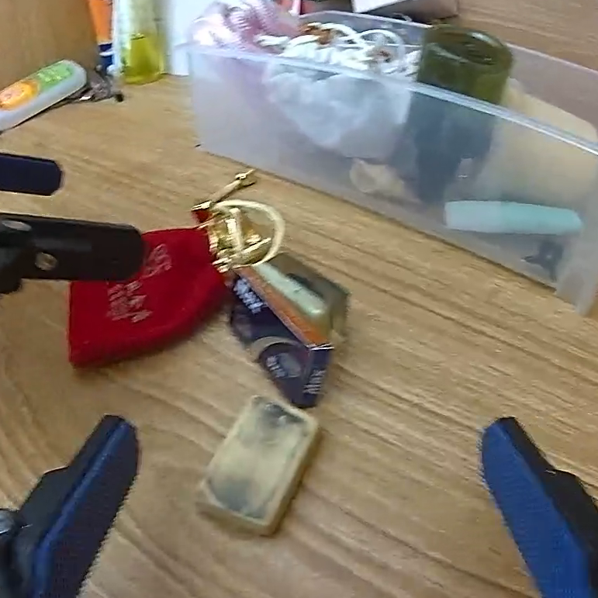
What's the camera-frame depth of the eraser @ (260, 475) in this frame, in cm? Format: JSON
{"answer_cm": 12.8}
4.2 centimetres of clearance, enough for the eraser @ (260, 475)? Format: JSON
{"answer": true}
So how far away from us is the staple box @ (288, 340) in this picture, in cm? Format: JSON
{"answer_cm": 15.3}
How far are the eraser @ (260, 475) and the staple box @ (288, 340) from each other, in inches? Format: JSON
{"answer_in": 1.8}
